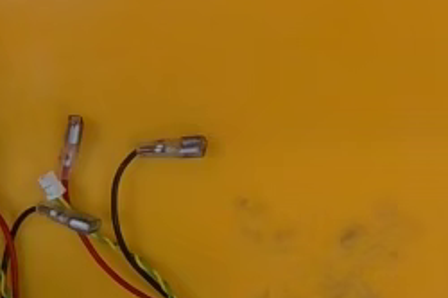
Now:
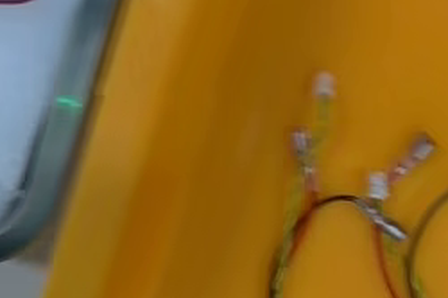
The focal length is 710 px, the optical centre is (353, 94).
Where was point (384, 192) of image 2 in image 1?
[59, 191]
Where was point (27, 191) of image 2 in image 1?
out of view
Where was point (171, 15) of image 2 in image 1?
out of view
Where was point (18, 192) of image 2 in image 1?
out of view
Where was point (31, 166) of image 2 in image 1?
out of view
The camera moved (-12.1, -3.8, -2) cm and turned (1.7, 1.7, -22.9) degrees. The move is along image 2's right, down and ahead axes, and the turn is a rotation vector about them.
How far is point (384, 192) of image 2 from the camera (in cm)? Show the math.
Match in image 1: (59, 191)
Lens distortion: small
Without the rotation = (59, 191) rotated by (-1.7, -1.7, 22.9) degrees = (15, 85)
Disparity in x = 15 - 384 = -369 px
Pixels from centre = 15 - 353 = -338 px
Depth = (focal length * move right - pixels from centre * move ahead) / disparity = (710 * (-12.1) - (-338) * (-2)) / (-369) = (-8591 - 676) / (-369) = -9267 / (-369) = 25.1 cm
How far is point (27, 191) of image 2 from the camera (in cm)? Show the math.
Match in image 1: out of view, so can't triangulate
Estimated depth: about 24.0 cm
